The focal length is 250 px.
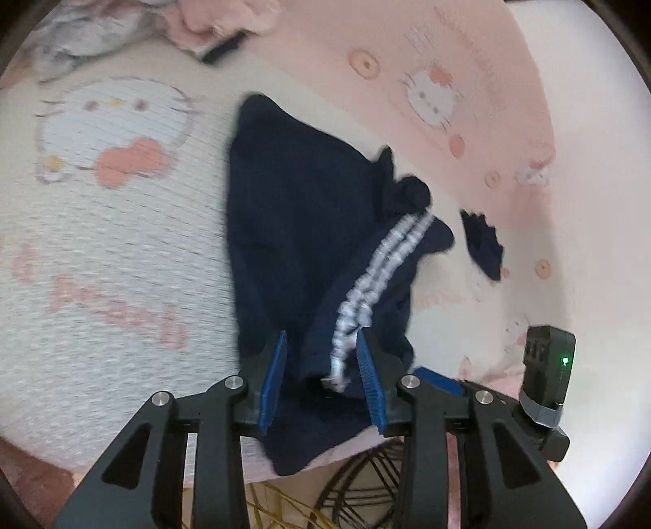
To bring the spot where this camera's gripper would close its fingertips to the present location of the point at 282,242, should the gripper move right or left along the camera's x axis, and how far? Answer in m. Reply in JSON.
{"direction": "left", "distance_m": 0.028}

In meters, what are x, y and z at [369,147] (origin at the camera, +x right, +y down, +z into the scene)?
(0.061, -0.162, 0.296)

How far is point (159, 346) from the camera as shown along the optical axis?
0.372ft

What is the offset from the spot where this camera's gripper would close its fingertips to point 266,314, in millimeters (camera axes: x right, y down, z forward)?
(-36, -7, 28)

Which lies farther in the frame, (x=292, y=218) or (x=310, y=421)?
(x=292, y=218)

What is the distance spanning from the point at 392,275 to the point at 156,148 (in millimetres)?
215

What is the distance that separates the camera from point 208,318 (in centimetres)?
13.6

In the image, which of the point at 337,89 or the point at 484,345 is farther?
the point at 484,345

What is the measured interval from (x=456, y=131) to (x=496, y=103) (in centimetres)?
15.2

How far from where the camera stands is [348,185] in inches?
9.01

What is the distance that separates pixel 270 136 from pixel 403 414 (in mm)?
207

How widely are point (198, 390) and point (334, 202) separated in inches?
7.11

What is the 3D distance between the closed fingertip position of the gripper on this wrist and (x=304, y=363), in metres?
0.04

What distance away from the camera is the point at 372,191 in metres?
0.25

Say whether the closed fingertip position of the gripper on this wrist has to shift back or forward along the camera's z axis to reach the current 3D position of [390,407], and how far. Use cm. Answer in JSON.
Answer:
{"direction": "back", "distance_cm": 6.4}

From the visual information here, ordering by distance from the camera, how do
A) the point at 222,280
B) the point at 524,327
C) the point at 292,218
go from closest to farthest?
the point at 222,280, the point at 292,218, the point at 524,327

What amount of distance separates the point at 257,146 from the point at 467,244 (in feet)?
1.51

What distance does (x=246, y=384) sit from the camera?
73 millimetres

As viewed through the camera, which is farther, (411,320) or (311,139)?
(411,320)

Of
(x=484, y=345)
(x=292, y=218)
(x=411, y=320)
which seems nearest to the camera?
(x=292, y=218)

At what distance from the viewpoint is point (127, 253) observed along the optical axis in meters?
0.11

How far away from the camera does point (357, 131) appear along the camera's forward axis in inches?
11.43

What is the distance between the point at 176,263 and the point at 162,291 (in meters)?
0.02

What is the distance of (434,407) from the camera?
60 millimetres

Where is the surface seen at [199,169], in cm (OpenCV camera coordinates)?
(-8.6, -7.1, 15.0)

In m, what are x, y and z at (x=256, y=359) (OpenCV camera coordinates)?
(-0.025, 0.033, 0.088)

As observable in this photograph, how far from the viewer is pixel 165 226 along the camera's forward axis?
0.13 m
